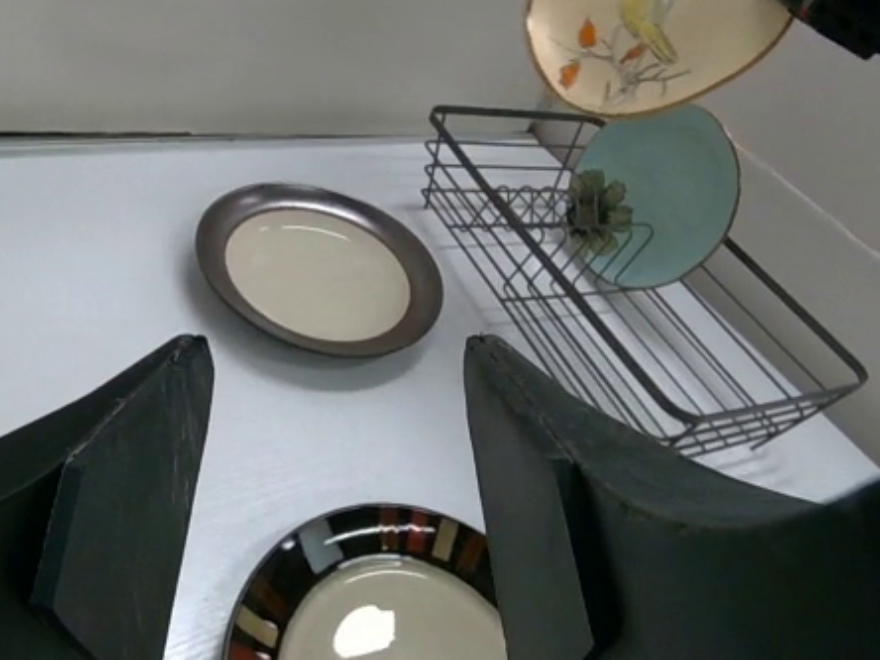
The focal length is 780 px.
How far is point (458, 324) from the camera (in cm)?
71.2
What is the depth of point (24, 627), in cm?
7.1
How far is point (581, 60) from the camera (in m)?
0.592
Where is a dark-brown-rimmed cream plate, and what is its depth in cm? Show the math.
Location: (316, 266)
Edges: (199, 224), (436, 314)
Span in the image = sqrt((436 - 199)**2 + (314 - 224)**2) = 254 px
Real span ~ 21.8 cm
Distance from the camera = focal length * real span / span in the image = 780 * 21.8 / 254 = 66.9 cm
